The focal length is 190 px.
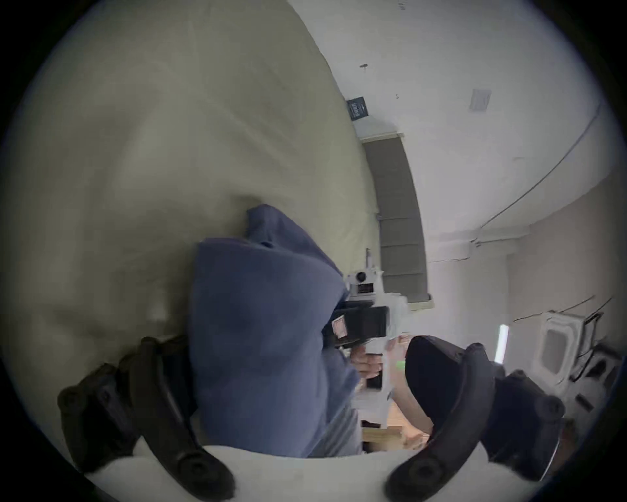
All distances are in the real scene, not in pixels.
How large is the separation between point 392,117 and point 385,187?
1.746 feet

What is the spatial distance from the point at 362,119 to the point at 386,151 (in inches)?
10.65

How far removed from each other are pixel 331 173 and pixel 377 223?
76.3cm

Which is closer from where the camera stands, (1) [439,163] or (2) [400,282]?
(2) [400,282]

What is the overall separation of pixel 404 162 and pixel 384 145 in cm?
20.1

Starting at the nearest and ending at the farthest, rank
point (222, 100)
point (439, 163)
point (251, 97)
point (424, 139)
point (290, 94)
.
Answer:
point (222, 100)
point (251, 97)
point (290, 94)
point (424, 139)
point (439, 163)

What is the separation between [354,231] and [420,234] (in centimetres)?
69.3

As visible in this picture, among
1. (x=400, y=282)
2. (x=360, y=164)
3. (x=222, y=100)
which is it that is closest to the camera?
(x=222, y=100)

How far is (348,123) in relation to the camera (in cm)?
71.1

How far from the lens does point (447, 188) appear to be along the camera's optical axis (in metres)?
1.822

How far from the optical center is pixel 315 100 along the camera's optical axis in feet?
0.923

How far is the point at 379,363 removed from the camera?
0.740ft

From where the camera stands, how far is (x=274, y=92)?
14.4 cm

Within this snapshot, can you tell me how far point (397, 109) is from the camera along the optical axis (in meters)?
0.896

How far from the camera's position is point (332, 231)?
299 mm

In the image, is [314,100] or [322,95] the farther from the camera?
[322,95]

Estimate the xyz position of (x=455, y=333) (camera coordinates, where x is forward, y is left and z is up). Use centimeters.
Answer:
(315.4, -324.1, -187.5)

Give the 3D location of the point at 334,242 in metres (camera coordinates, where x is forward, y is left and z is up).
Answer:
(0.309, -0.035, 0.015)

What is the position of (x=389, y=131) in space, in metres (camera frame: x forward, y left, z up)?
(1.111, -0.562, 0.891)

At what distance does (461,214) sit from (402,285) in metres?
2.852

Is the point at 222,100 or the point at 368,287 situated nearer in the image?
the point at 222,100

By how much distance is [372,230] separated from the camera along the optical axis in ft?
2.783

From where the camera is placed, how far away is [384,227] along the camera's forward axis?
101.4 cm
